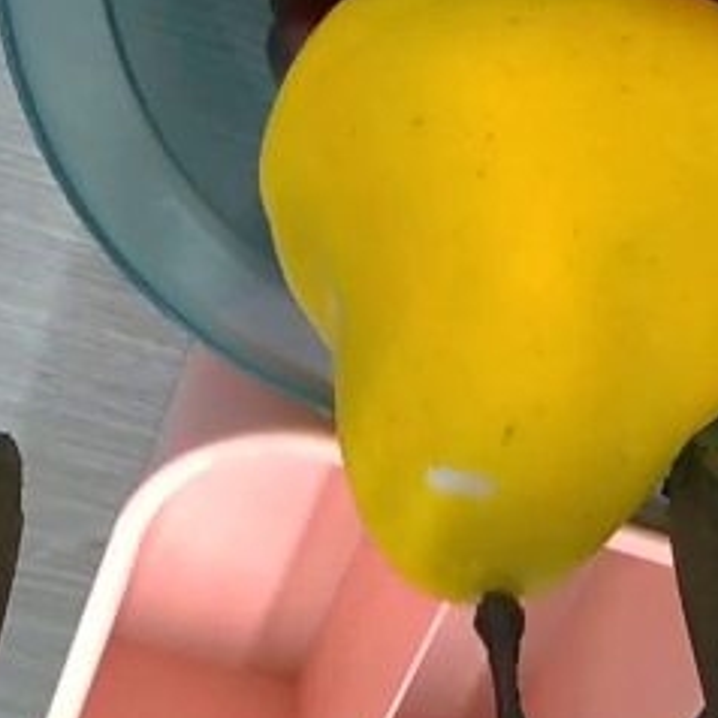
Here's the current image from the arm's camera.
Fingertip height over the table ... 11.7 centimetres.
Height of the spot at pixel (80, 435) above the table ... 0.0 centimetres.
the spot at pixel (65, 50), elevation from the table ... 7.7 centimetres.
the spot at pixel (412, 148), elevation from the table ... 11.5 centimetres.
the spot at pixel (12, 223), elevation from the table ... 0.0 centimetres.
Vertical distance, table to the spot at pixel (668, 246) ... 12.5 centimetres.
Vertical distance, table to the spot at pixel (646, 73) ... 11.2 centimetres.
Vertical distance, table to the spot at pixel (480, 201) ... 12.3 centimetres.
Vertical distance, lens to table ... 24.4 centimetres.
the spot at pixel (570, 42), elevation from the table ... 11.0 centimetres.
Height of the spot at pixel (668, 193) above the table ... 12.2 centimetres.
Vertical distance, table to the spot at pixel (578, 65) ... 11.2 centimetres.
